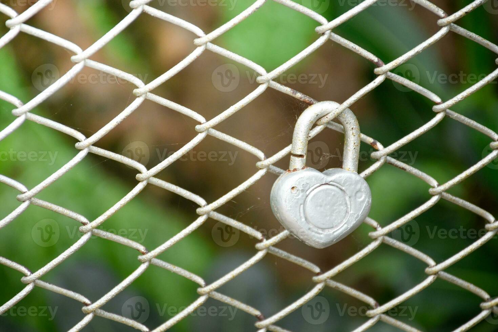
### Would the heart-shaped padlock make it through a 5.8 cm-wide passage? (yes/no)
Yes.

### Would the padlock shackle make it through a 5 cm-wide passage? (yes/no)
Yes.

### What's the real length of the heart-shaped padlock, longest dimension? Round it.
I'd put the heart-shaped padlock at 6 cm.

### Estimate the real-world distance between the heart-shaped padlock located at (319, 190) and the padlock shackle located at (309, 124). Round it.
Just about 3 cm.

